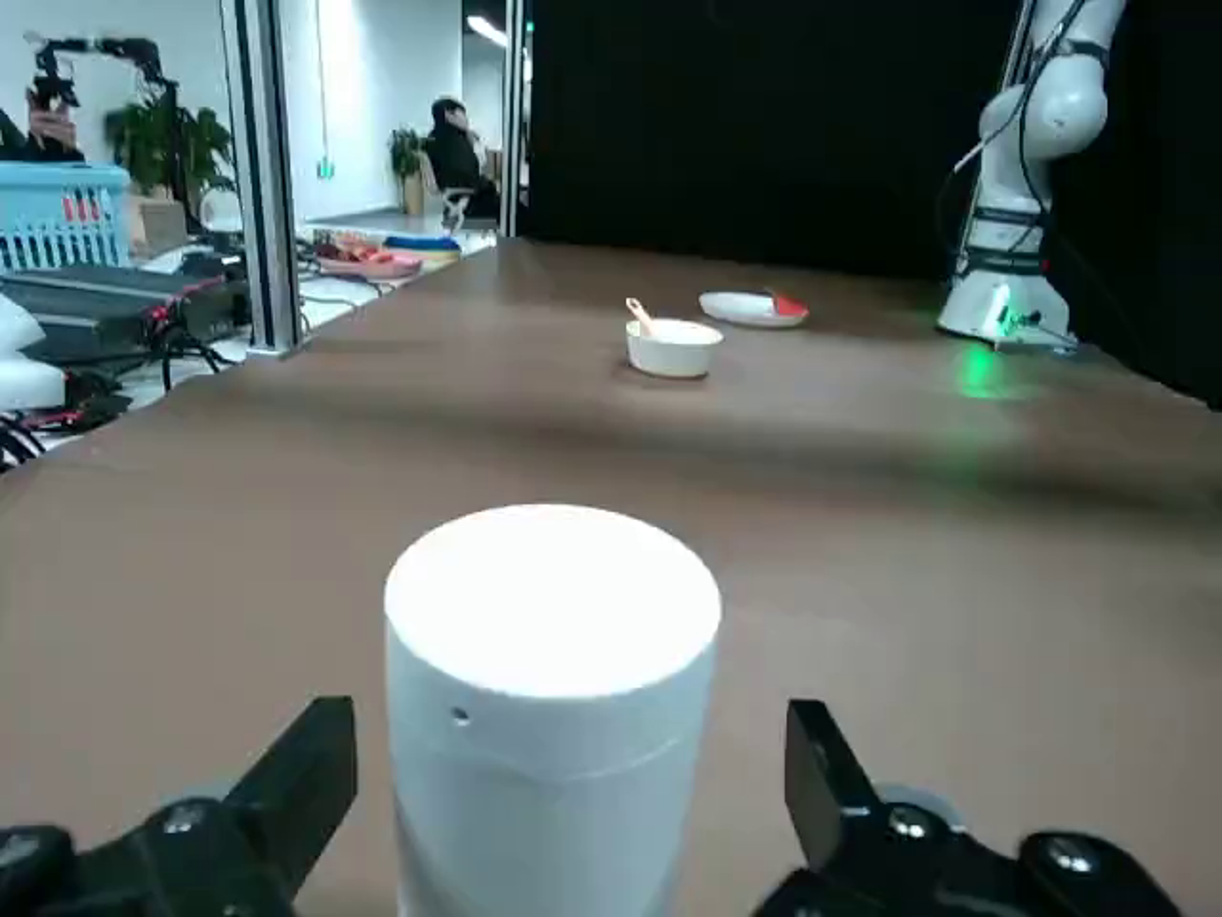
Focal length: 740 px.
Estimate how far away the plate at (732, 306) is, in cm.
120.4
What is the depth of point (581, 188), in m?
1.891
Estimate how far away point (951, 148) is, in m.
1.762
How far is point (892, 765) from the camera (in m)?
0.335
